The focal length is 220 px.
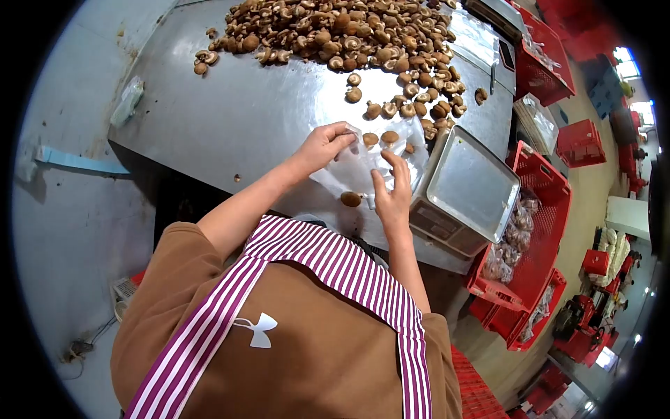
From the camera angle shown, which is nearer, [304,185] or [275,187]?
[275,187]

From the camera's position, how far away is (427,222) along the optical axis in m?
0.590

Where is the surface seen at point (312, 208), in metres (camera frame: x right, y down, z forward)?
(-0.081, -0.002, 0.628)

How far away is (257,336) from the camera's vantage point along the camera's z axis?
6.26 inches

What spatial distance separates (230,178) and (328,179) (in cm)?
30.7

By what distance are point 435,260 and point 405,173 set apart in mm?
425

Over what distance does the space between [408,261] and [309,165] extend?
10.12 inches

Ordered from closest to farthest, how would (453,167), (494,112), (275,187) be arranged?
(275,187) → (453,167) → (494,112)

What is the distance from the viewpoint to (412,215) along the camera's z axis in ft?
1.933

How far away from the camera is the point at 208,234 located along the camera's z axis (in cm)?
29.9

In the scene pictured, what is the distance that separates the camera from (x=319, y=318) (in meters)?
0.203

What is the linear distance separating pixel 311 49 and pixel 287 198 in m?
0.489

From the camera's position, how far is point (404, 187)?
1.241 ft

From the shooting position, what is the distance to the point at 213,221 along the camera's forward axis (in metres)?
0.305

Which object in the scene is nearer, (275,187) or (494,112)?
(275,187)

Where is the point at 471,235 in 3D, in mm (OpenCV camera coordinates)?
(426, 86, 599)

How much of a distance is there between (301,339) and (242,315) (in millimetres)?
61

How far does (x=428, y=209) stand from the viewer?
0.556m

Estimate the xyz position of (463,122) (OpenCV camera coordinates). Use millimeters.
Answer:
(428, -300, 611)

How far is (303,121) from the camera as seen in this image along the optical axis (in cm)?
58.4

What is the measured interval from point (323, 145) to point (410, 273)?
0.289 m

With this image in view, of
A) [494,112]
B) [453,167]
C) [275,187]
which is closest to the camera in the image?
[275,187]
